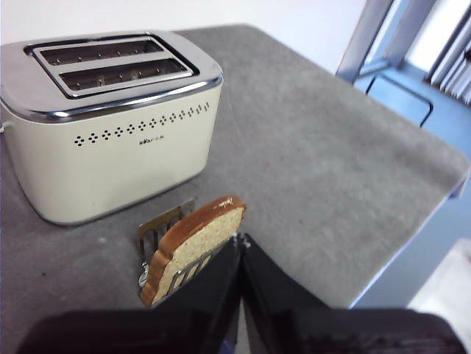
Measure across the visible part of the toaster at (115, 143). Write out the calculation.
True size ≈ 22.4 cm
Endpoints: (105, 34), (122, 207)
Size in the image = √((122 − 105)² + (207 − 34)²) = 174 px
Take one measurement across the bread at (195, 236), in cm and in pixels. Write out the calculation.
True size ≈ 12.8 cm
Endpoints: (146, 281), (238, 198)
Size in the image = √((238 − 146)² + (281 − 198)²) = 124 px
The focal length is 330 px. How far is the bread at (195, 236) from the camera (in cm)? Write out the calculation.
Depth = focal length × true size ÷ size in the image = 330 × 12.8 ÷ 124 = 34.1 cm
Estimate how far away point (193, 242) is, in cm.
31.0
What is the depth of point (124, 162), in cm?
39.1
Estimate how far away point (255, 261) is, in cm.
10.5
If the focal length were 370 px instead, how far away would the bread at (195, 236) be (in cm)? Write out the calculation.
Depth = focal length × true size ÷ size in the image = 370 × 12.8 ÷ 124 = 38.2 cm
